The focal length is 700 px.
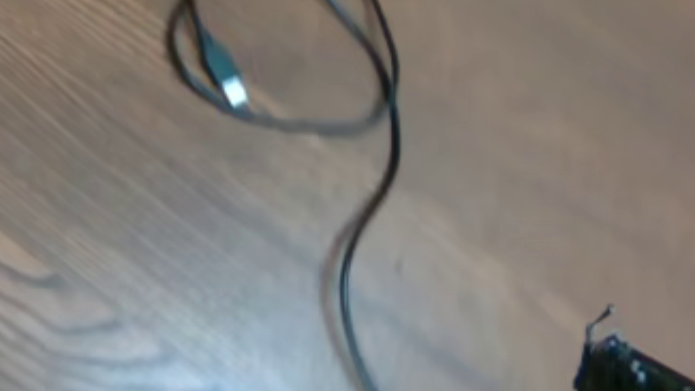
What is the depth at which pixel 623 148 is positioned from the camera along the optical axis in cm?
53.1

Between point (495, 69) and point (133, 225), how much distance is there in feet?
0.925

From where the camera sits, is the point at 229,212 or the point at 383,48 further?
the point at 383,48

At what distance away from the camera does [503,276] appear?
1.487 feet

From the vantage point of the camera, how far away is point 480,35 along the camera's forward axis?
0.514 meters

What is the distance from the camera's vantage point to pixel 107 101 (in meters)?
0.384

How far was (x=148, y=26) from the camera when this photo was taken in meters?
0.409

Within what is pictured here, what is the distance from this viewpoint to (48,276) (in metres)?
0.343

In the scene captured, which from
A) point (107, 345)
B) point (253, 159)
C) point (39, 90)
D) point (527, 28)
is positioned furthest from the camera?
point (527, 28)

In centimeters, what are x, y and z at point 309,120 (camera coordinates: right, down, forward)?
(-2.5, -4.7, 43.3)

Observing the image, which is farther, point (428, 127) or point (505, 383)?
point (428, 127)

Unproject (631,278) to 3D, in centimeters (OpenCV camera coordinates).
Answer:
(18.5, 5.3, 49.3)

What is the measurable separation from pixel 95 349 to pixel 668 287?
0.374 m

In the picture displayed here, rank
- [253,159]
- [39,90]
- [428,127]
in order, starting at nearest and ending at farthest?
[39,90] → [253,159] → [428,127]

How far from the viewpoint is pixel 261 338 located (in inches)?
14.90

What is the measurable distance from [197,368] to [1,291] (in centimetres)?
10.7

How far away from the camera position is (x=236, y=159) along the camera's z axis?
1.331 ft

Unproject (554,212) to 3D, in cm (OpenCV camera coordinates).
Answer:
(13.5, 1.0, 48.6)

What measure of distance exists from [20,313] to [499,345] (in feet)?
0.891

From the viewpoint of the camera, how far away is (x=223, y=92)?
0.413 metres

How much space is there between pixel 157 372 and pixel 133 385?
13 millimetres

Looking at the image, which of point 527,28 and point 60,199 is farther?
point 527,28

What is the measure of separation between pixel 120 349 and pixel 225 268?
2.76 inches
